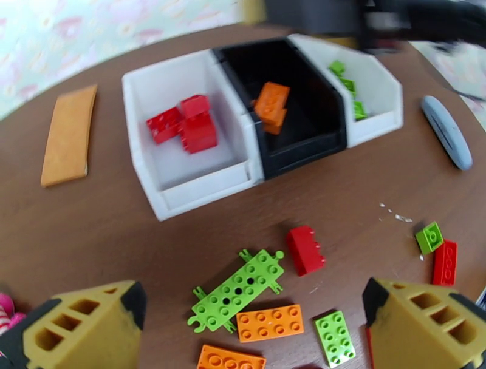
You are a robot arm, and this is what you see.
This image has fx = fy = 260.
If the photo were rotated a quarter turn counterclockwise, would the green lego @ 335,337 end up nearer the bottom or top? -> top
From the camera's viewpoint, would 'go right of the orange brick @ 280,321' be a good hint for finding the green square brick @ 429,238? -> yes
If the right side of the image is trimmed away right up to the gripper, is the green square brick @ 429,238 removed? -> yes
If the image is read out row by row starting from the top, is the green square brick @ 429,238 reached before the orange brick @ 280,321? -> yes
Taking leftward in the camera view as positive, is the sideways position of the green lego @ 335,337 minus that of the gripper negative or positive? -> negative
